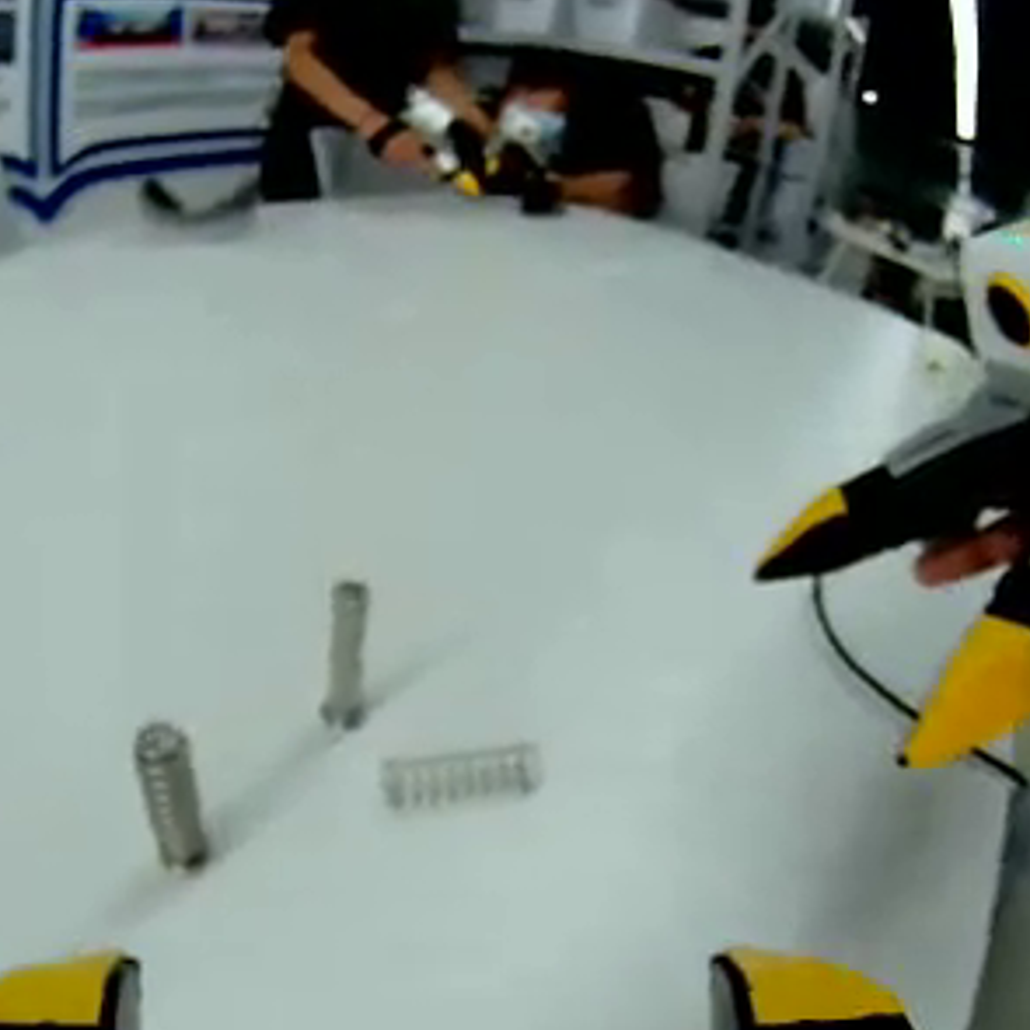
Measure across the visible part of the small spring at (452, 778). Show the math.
True size: about 5.6 cm
Edge pixels: (382, 787), (538, 768)
Size in the image = sqrt((538 - 382)^2 + (787 - 768)^2) = 157 px
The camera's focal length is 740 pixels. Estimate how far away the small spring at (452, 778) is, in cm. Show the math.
Distance = focal length * true size / size in the image = 740 * 5.6 / 157 = 26.4 cm
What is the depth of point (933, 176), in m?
3.530
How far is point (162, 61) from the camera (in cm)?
173.1
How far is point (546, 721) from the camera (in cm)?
28.0
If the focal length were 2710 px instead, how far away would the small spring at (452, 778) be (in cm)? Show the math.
Distance = focal length * true size / size in the image = 2710 * 5.6 / 157 = 96.7 cm
